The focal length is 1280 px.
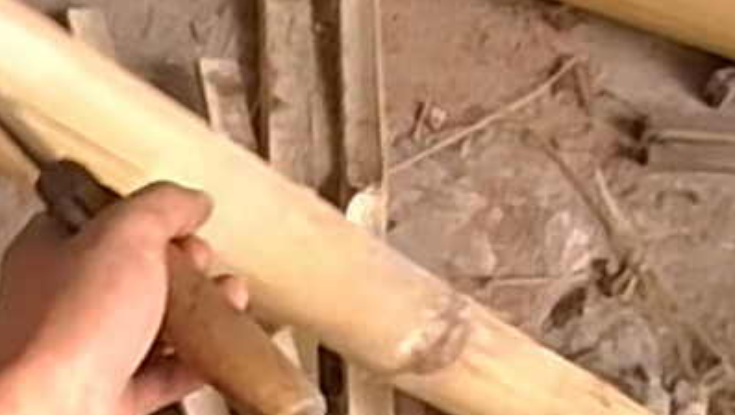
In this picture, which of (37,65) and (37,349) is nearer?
(37,349)

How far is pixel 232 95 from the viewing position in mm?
978

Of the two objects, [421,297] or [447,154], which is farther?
[447,154]

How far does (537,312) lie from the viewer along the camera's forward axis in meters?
0.981

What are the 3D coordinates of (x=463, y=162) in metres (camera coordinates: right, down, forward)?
(0.074, -0.036, 1.011)

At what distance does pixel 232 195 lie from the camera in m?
0.634

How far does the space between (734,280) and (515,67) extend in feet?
0.782

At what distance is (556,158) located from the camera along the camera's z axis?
3.356 ft

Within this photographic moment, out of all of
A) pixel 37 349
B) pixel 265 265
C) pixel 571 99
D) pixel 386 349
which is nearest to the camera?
pixel 37 349

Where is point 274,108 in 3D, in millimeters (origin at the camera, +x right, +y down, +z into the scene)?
(-72, -77, 993)

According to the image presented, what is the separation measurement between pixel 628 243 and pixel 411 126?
18.7 cm

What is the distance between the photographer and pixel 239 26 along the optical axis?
1044mm

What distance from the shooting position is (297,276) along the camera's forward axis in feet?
2.199

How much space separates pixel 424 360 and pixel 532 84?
37.7cm

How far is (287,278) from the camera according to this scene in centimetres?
66.7

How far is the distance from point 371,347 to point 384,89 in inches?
13.78

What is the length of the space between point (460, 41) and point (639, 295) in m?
0.254

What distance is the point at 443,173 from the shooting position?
1002 millimetres

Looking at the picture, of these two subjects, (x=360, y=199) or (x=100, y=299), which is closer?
(x=100, y=299)

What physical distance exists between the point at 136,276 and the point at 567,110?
27.27 inches

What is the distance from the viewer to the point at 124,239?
1.348ft

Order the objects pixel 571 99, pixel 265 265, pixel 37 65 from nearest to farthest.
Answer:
pixel 37 65, pixel 265 265, pixel 571 99

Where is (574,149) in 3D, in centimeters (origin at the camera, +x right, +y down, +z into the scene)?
(16.2, -4.6, 102.8)
